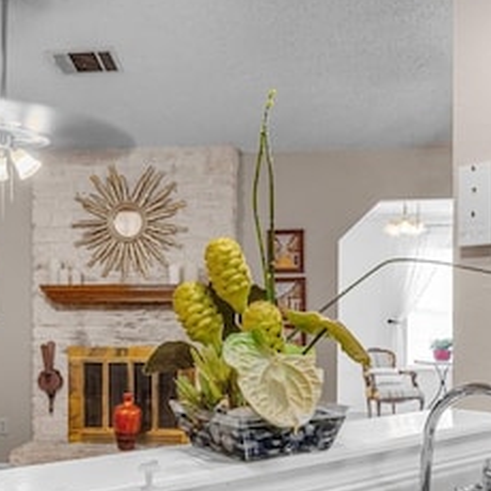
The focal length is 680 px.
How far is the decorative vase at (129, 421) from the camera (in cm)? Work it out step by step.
Edges: (127, 392), (127, 450)
Physical span ≈ 40.1 cm
Span in the image = 450 - 392 = 58 px
Depth = focal length · physical span / span in the image = 680 · 40.1 / 58 = 470.1 cm
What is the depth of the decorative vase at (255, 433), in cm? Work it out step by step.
Edges: (173, 414), (345, 419)
Physical span ≈ 27.9 cm
Span in the image = √((345 - 173)² + (419 - 414)²) = 172 px
Depth = focal length · physical span / span in the image = 680 · 27.9 / 172 = 110.3 cm
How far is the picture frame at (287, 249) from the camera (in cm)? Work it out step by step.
Edges: (289, 228), (289, 274)
Physical span ≈ 35.6 cm
Span in the image = 274 - 228 = 46 px
Depth = focal length · physical span / span in the image = 680 · 35.6 / 46 = 526.3 cm
